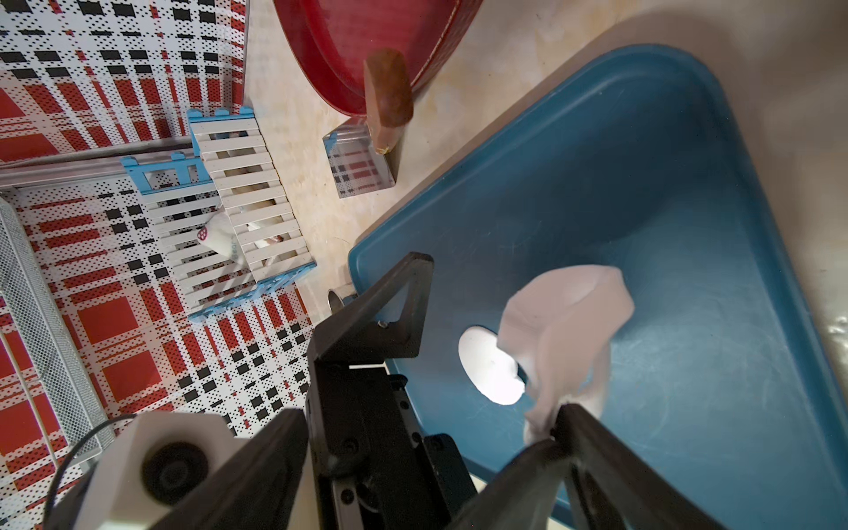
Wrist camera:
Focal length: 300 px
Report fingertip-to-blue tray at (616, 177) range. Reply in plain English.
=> Looks like 13.4 cm.
